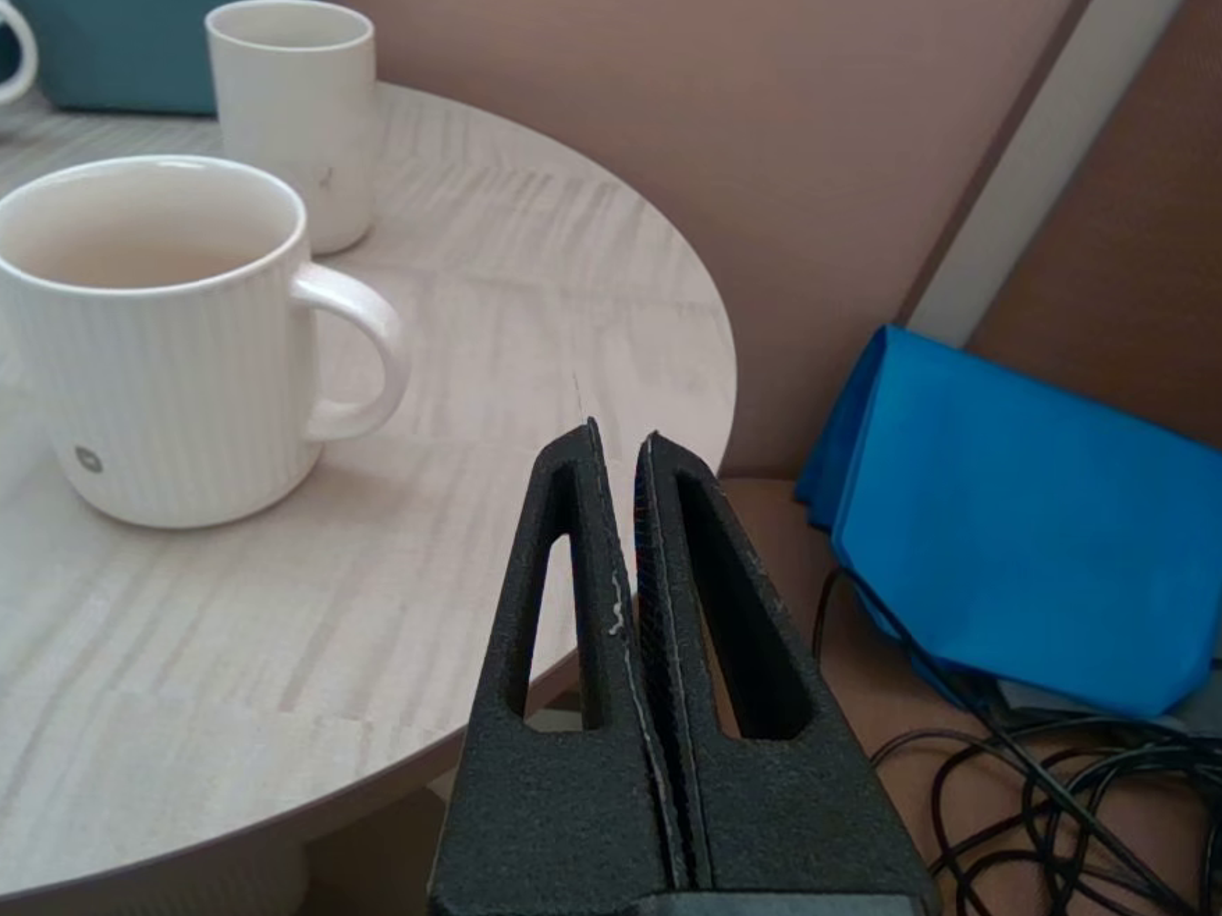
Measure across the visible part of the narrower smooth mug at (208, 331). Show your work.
True size ≈ 11.6 cm
Opposite edges: (145, 156), (271, 503)
Size in the image = √((271 − 145)² + (503 − 156)²) = 369 px
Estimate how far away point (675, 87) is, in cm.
63.0
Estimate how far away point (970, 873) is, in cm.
53.2
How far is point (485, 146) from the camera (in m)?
0.56
